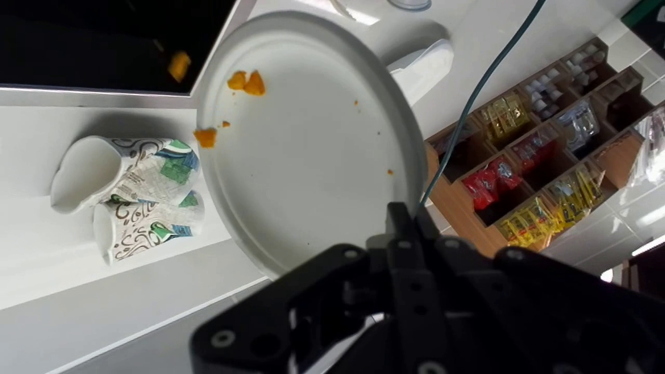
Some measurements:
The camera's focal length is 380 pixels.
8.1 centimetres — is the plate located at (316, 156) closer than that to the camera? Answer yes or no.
No.
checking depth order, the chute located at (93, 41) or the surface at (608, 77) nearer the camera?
The chute located at (93, 41).
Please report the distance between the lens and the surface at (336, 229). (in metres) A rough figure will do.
0.20 metres.
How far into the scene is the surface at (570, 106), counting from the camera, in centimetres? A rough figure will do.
105 centimetres.
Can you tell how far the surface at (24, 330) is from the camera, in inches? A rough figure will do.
20 inches.
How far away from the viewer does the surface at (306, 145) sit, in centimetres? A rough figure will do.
19 centimetres.
